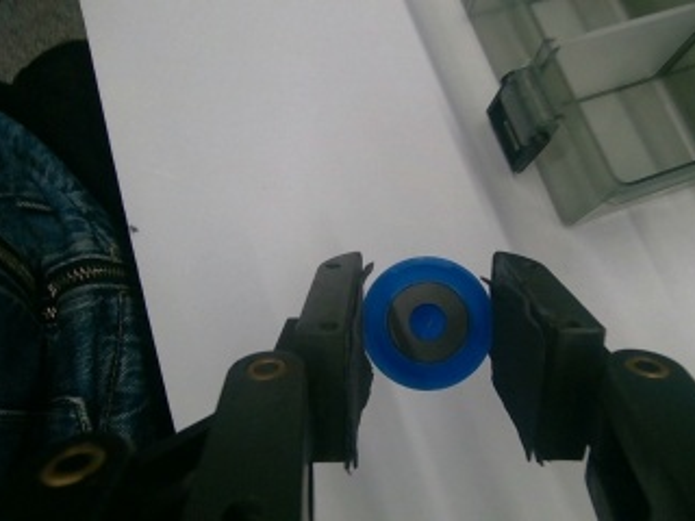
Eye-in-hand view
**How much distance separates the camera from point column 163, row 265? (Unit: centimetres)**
17

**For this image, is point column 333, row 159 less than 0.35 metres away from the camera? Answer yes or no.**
yes

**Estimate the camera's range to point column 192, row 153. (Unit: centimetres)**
18

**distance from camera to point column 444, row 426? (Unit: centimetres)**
15

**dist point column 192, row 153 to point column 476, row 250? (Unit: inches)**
4

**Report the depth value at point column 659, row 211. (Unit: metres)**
0.17

